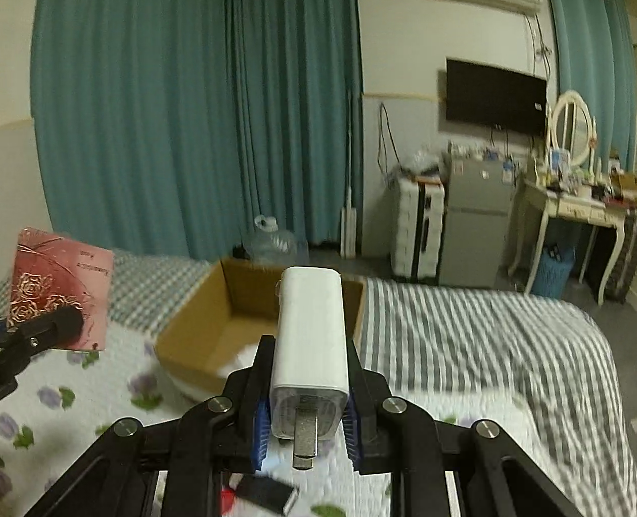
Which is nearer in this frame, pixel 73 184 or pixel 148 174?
pixel 73 184

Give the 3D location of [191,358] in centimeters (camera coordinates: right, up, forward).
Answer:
(-17.4, -13.8, 39.0)

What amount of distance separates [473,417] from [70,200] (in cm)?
137.4

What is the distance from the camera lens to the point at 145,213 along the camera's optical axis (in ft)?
4.432

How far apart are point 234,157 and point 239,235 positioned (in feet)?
1.994

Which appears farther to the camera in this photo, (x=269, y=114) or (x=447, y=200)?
(x=269, y=114)

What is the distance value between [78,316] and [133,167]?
1392 mm

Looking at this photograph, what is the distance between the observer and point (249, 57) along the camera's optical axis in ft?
6.309

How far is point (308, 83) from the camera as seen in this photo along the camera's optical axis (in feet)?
6.317

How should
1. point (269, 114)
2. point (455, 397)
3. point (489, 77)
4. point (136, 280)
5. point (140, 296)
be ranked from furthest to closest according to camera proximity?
point (269, 114)
point (489, 77)
point (136, 280)
point (140, 296)
point (455, 397)

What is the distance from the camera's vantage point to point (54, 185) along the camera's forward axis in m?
0.819

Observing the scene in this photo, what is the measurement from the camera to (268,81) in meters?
1.989

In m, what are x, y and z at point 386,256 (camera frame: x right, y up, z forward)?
(0.515, 0.012, 2.327)

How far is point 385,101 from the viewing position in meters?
1.867

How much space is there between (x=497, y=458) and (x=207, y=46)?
7.328 feet

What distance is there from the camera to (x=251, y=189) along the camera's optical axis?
7.668ft

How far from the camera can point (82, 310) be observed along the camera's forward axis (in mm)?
148

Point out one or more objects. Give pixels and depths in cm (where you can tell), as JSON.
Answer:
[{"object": "grey checked blanket", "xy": [483, 344], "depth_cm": 42.9}, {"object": "flowered white quilt", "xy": [69, 405], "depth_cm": 31.6}, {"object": "dressing table", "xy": [580, 207]}, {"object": "white charger plug", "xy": [310, 335], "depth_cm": 8.9}, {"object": "small fridge", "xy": [473, 224], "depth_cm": 166.0}]
